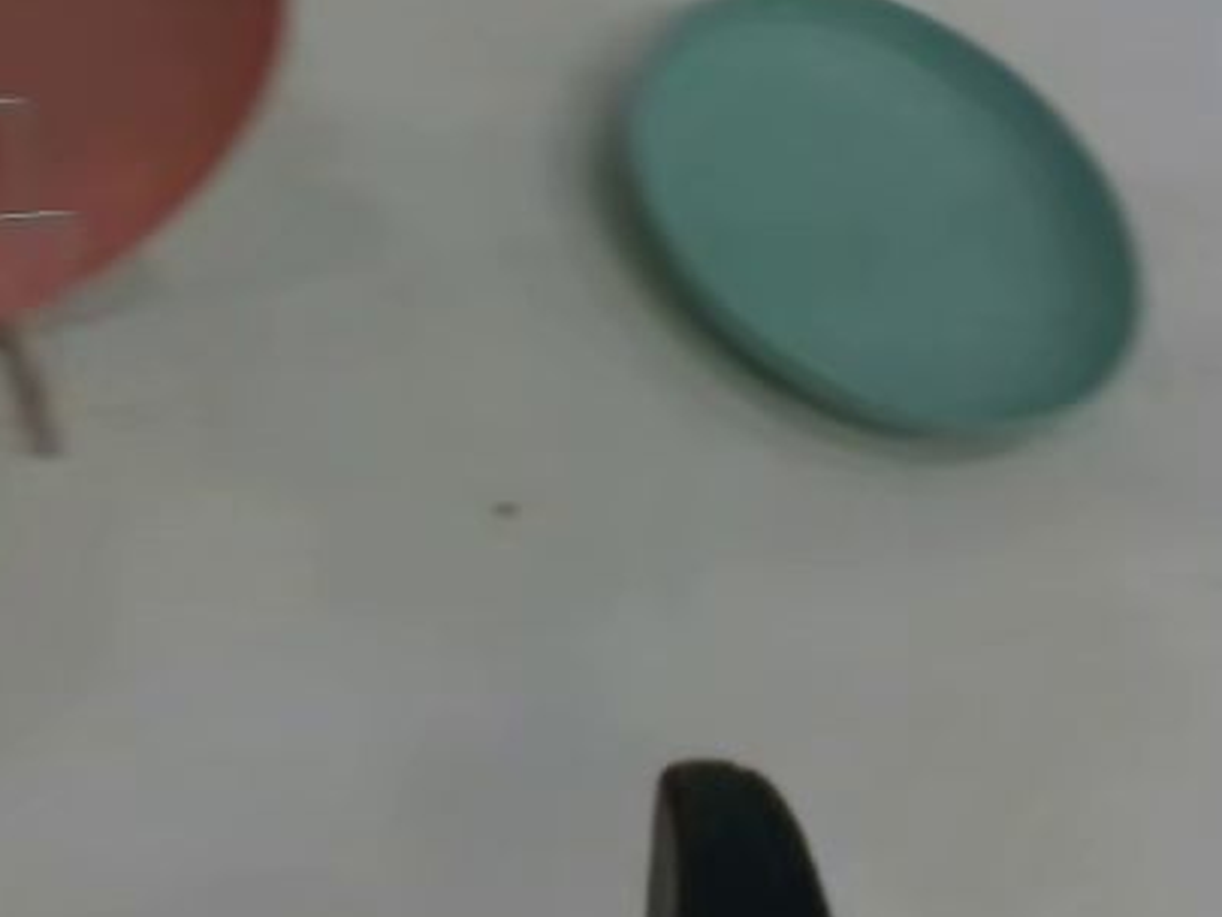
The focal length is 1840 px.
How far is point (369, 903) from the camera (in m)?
0.47
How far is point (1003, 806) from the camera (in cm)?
54.1
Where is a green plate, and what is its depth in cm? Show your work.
Position in the image: (882, 218)
Edges: (651, 61), (1111, 368)
Apparent size = √((1111 - 651)² + (368 - 61)²) = 553 px
Physical size ≈ 19.2 cm
Distance = focal length × physical size / apparent size = 1840 × 19.2 / 553 = 63.9 cm
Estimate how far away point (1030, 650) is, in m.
0.58
